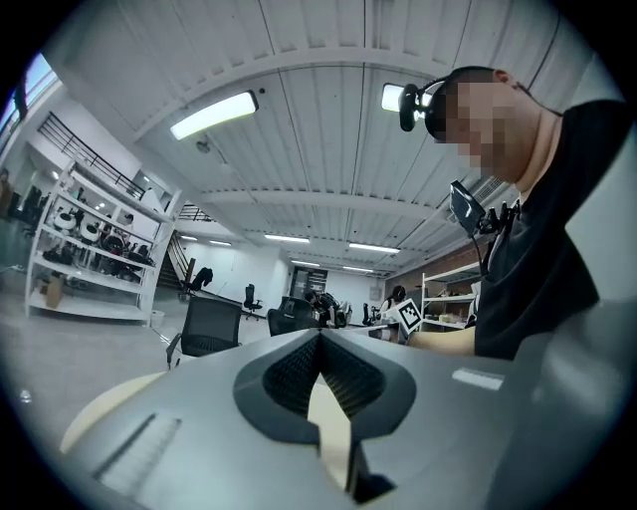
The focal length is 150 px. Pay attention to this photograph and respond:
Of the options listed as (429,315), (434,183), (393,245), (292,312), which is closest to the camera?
(292,312)

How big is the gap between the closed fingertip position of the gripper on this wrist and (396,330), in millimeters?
268

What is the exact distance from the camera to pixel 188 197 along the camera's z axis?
2579mm

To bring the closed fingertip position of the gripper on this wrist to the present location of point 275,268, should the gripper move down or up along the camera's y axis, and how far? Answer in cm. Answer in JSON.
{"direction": "down", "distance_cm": 41.1}

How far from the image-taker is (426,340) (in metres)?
0.261

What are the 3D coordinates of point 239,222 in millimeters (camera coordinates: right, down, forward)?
(-2353, -941, 4156)

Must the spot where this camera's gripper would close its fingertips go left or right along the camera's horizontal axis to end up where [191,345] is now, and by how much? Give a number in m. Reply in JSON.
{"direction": "left", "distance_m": 1.050}

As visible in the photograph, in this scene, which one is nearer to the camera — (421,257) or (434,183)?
(434,183)

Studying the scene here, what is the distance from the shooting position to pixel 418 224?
8.947ft

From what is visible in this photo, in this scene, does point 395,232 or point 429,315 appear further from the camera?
point 395,232

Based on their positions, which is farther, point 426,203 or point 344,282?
point 344,282

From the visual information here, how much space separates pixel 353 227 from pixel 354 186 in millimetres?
1374

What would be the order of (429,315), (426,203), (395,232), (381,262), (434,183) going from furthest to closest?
(381,262), (395,232), (429,315), (426,203), (434,183)

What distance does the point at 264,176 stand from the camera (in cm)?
227.0

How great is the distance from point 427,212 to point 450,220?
15.96 inches

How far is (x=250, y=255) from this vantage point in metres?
4.800

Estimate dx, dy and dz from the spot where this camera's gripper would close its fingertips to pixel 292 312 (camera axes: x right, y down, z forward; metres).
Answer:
(-0.233, 0.458, 1.144)

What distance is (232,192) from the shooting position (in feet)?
8.927

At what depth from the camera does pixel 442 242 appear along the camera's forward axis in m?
3.123

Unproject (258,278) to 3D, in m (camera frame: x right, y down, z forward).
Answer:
(-1.943, 0.799, 4.672)

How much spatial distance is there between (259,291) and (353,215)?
12.160 ft

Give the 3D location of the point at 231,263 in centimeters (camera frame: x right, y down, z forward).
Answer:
(-302.2, 33.3, 482.4)

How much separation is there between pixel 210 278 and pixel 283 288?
7.968ft

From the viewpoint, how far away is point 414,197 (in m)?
2.074

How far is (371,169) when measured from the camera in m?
1.798

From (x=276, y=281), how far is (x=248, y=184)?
10.153ft

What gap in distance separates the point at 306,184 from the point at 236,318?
213.9 cm
